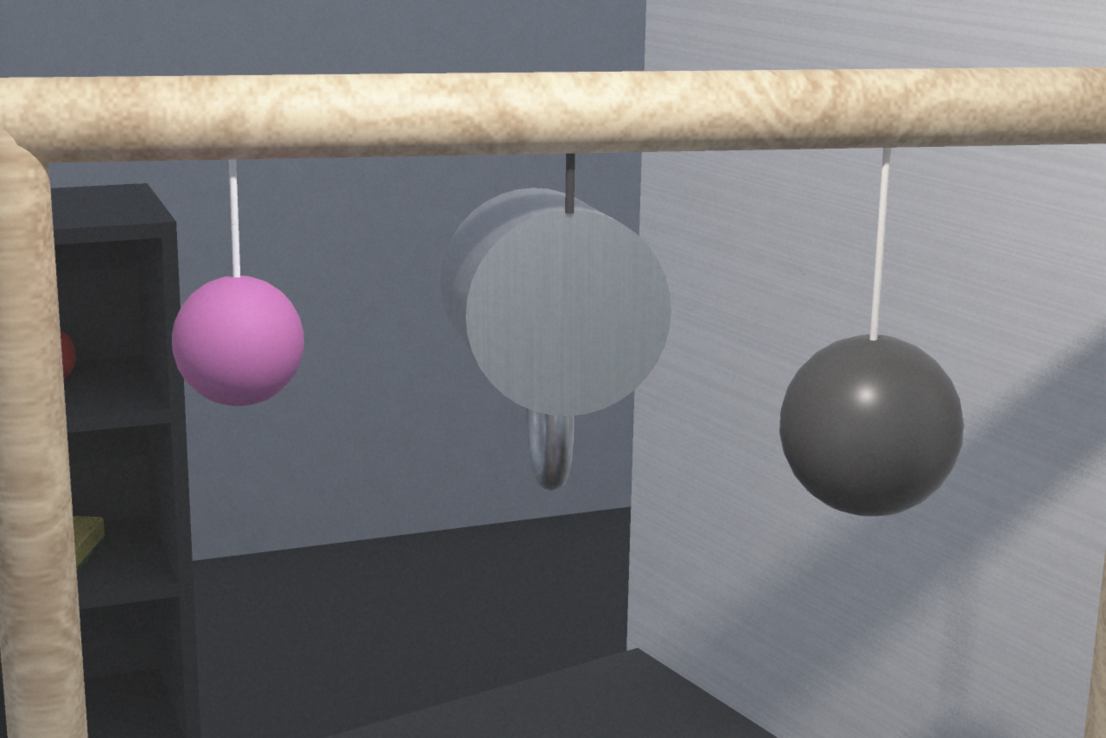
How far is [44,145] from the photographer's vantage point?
21.68 inches

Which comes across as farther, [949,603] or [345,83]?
[949,603]

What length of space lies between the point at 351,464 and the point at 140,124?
289.0 cm

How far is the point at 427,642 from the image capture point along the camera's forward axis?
3048 millimetres

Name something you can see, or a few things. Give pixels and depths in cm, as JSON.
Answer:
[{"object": "ball", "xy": [238, 340], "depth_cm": 57.0}]

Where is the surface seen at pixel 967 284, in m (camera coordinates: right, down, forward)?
(0.200, -0.041, 0.870)

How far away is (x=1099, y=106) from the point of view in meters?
0.609

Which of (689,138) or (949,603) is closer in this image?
(689,138)

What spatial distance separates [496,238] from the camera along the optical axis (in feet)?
1.976

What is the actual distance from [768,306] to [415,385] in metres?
2.452

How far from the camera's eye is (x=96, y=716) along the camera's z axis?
6.459 feet

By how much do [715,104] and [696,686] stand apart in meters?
0.598

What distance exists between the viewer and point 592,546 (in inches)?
136.14

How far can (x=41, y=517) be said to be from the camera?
58.4 cm

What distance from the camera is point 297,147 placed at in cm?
56.7

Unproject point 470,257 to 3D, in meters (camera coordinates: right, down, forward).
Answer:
(-0.028, -0.039, 0.619)

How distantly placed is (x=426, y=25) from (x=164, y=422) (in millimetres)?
1588

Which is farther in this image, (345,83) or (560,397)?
(560,397)
